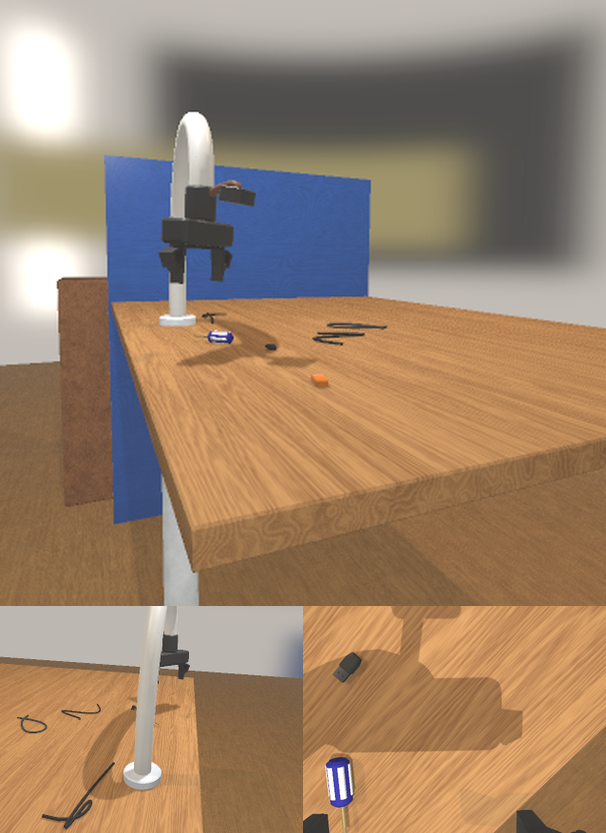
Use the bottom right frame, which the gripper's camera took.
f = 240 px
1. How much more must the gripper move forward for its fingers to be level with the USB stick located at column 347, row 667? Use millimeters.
Around 109 millimeters to go.
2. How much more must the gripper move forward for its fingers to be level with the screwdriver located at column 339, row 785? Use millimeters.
Around 103 millimeters to go.
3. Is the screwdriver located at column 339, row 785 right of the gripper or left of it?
left
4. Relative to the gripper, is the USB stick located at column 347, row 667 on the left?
Yes
